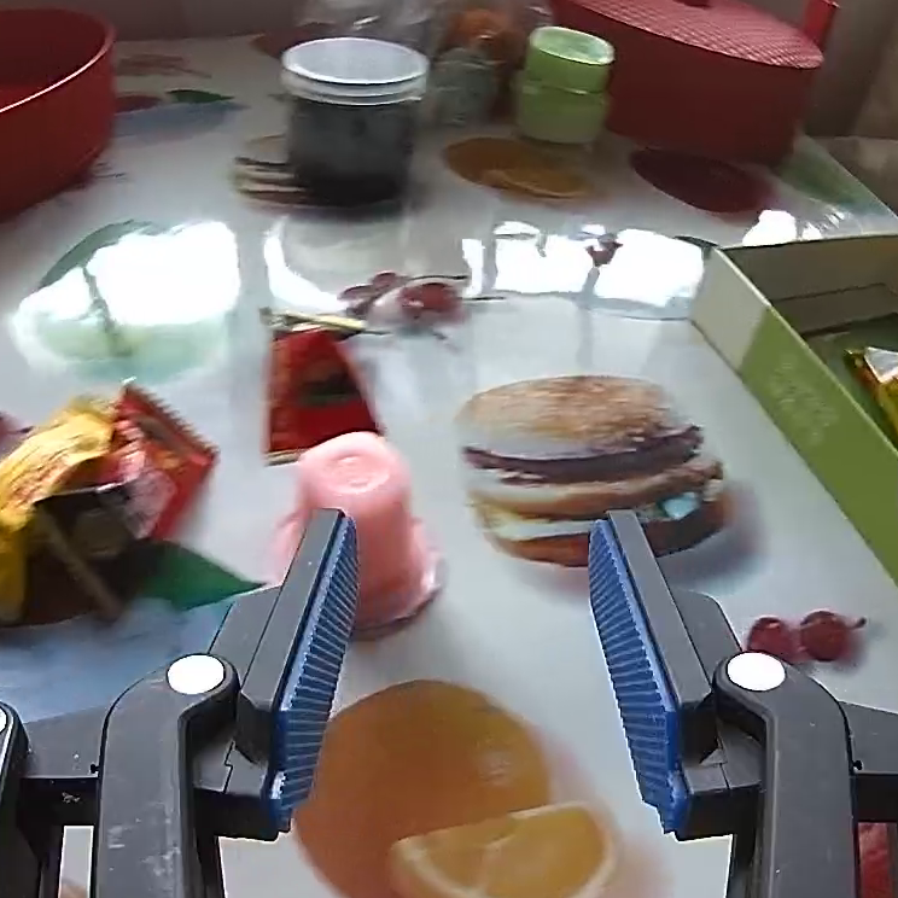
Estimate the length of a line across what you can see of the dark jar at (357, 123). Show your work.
Physical size ≈ 6.6 cm
Endpoints: (286, 111), (416, 133)
Apparent size = √((416 - 286)² + (133 - 111)²) = 132 px
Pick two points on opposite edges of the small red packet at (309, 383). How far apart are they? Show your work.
Physical size ≈ 3.1 cm
Endpoints: (267, 394), (357, 372)
Apparent size = √((357 - 267)² + (394 - 372)²) = 93 px
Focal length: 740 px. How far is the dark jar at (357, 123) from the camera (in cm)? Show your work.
Distance = focal length × physical size / apparent size = 740 × 6.6 / 132 = 37.0 cm
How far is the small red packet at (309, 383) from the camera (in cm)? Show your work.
Distance = focal length × physical size / apparent size = 740 × 3.1 / 93 = 24.7 cm
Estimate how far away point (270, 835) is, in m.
0.07
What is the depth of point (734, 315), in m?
0.29
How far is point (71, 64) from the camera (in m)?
0.40
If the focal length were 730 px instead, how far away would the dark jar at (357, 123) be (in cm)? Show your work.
Distance = focal length × physical size / apparent size = 730 × 6.6 / 132 = 36.5 cm
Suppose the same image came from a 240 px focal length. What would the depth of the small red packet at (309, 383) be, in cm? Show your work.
Distance = focal length × physical size / apparent size = 240 × 3.1 / 93 = 8.0 cm
